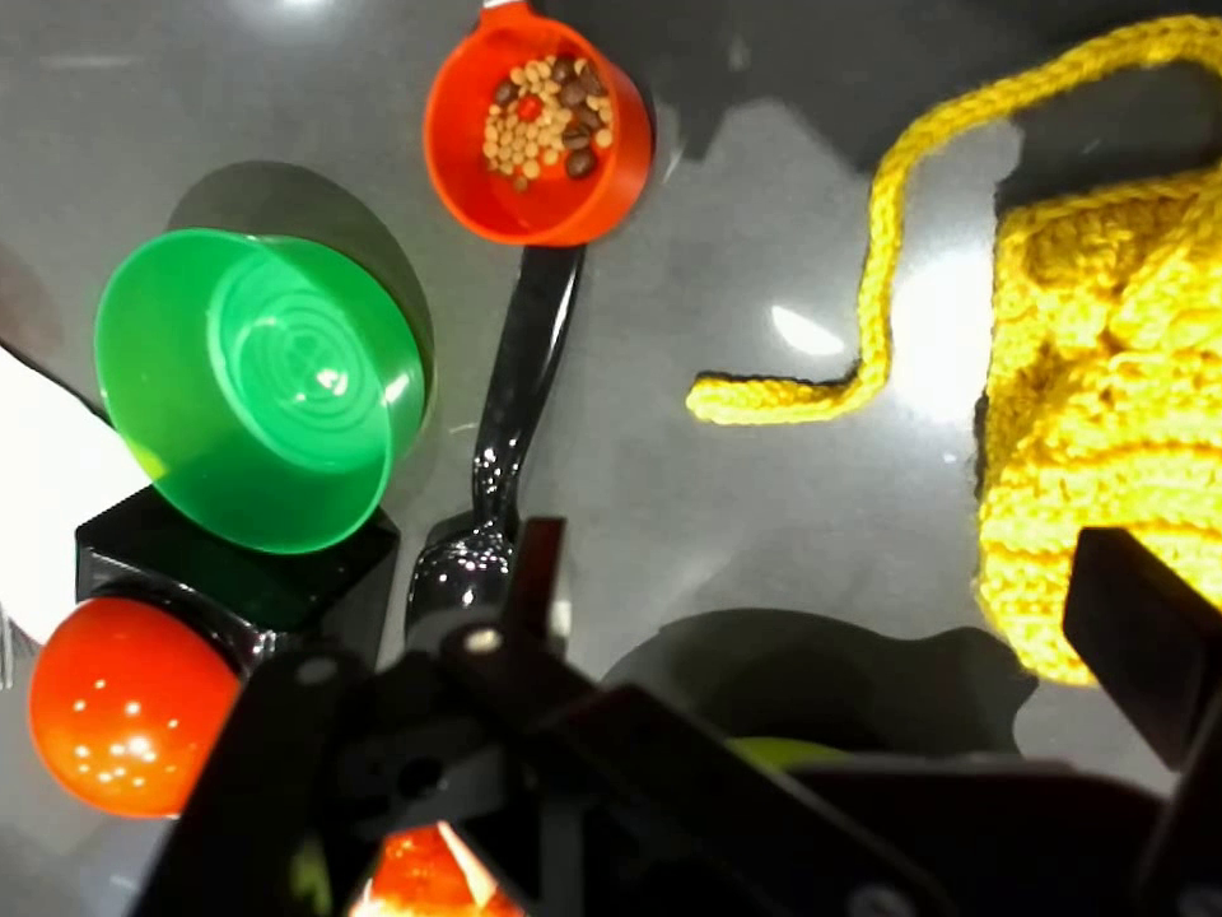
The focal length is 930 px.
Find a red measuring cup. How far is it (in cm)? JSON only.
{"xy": [535, 140], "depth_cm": 29.8}
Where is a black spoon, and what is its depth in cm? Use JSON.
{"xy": [516, 371], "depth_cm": 33.3}
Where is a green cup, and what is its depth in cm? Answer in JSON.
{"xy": [270, 382], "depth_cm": 37.3}
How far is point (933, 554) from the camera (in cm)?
32.4
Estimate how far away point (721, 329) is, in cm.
31.5
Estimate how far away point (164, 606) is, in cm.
32.8
